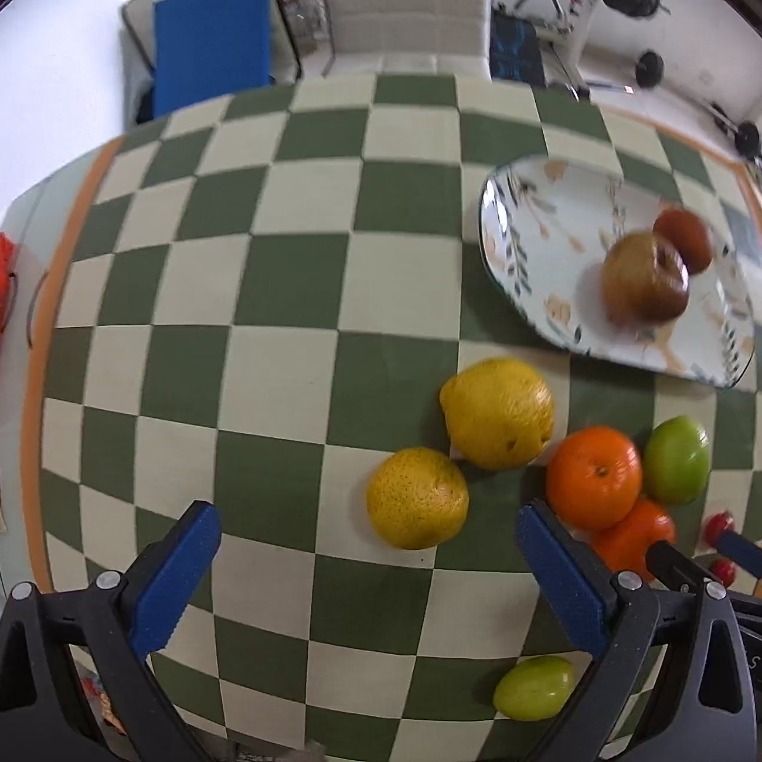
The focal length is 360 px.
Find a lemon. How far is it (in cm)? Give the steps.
Location: (416, 496)
Edges: (371, 521), (462, 476)
Apparent span = sqrt((462 - 371)^2 + (521 - 476)^2) = 102 px
Physical span ≈ 5.2 cm
Depth = focal length * physical span / apparent span = 360 * 5.2 / 102 = 18.4 cm
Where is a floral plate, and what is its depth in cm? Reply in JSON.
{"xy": [553, 218], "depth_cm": 21.0}
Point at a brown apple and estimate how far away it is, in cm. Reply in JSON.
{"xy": [644, 276], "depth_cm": 15.1}
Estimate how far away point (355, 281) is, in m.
0.231
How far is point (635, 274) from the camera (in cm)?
15.5
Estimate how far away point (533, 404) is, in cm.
16.0
